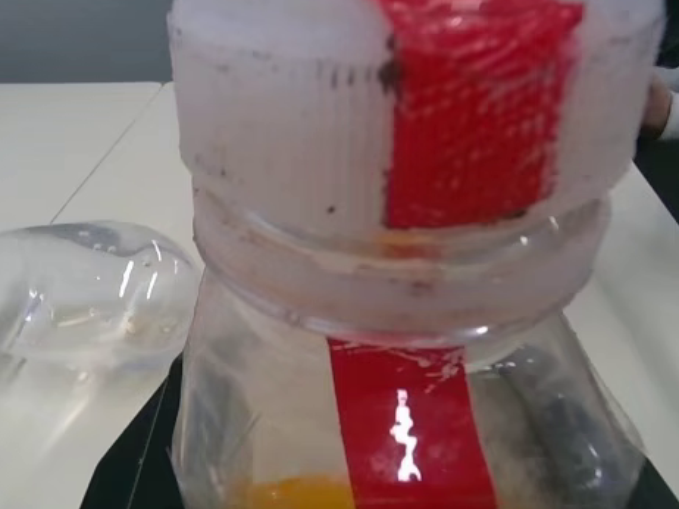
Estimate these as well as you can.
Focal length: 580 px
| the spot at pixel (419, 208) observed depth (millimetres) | 69 |
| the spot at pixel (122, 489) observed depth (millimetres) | 60 |
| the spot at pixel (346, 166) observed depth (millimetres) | 68 |
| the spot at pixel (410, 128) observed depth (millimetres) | 68 |
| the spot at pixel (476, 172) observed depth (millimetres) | 70 |
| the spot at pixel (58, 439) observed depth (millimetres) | 227 |
